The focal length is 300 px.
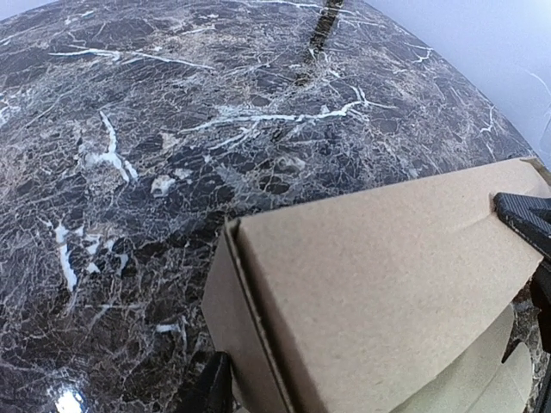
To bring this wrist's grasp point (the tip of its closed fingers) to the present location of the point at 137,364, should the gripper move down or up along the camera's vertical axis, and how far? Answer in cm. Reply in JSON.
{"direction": "down", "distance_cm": 1.9}

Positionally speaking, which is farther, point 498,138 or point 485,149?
point 498,138

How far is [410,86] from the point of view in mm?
335

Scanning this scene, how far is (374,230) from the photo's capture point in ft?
0.22

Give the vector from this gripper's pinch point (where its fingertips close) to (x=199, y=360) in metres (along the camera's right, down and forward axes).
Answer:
(-0.035, 0.018, 0.031)

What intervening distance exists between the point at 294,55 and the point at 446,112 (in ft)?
0.71

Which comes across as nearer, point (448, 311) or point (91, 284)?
point (448, 311)

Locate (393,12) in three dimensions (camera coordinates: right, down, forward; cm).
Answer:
(30.5, -47.4, 56.4)

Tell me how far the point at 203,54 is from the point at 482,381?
355mm

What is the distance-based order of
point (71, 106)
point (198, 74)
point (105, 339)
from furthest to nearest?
1. point (198, 74)
2. point (71, 106)
3. point (105, 339)

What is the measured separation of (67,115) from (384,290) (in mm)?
224

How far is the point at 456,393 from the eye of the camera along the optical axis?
134 millimetres

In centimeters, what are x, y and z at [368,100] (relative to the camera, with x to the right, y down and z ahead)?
(10.4, -11.1, 28.0)

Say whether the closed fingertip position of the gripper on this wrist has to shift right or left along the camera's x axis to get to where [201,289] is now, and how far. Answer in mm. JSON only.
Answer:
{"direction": "left", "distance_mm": 36}

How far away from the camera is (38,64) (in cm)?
19.4

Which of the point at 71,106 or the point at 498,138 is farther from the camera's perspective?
the point at 498,138

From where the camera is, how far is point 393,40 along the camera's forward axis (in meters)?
0.43

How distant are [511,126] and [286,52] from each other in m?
0.47

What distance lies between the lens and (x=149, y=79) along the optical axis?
0.700 ft

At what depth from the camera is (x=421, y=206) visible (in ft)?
0.25

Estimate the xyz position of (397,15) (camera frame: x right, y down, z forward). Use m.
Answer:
(0.313, -0.466, 0.563)

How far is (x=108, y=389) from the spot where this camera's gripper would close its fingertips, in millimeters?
82

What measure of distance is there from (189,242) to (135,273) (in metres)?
0.03

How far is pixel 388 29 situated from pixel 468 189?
523 mm

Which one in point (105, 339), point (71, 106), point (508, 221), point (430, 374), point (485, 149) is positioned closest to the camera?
point (430, 374)

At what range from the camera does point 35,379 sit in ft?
0.31

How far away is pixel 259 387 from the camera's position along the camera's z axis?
62 mm
